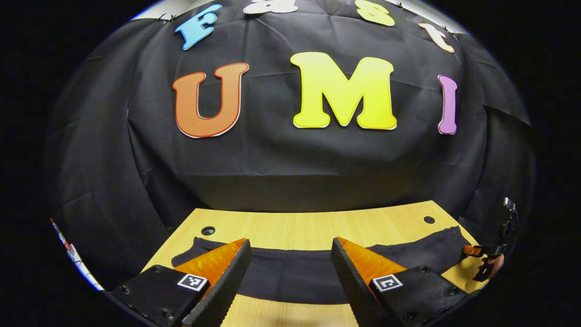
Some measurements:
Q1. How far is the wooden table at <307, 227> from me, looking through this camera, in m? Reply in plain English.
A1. In this image, the depth of the wooden table at <307, 227> is roughly 0.505 metres.

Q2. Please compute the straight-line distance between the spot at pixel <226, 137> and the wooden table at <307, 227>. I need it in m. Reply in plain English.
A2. The 3D distance between the spot at pixel <226, 137> and the wooden table at <307, 227> comes to 0.422 metres.

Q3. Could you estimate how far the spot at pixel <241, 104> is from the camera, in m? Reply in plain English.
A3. In camera coordinates, the spot at pixel <241, 104> has a depth of 0.481 metres.

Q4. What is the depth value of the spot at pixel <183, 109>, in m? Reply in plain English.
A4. The spot at pixel <183, 109> has a depth from the camera of 0.485 metres.

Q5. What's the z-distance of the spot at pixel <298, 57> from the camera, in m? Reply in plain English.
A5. The spot at pixel <298, 57> appears at a camera distance of 0.420 metres.

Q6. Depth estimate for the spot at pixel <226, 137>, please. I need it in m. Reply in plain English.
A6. The distance between the lens and the spot at pixel <226, 137> is 0.511 metres.

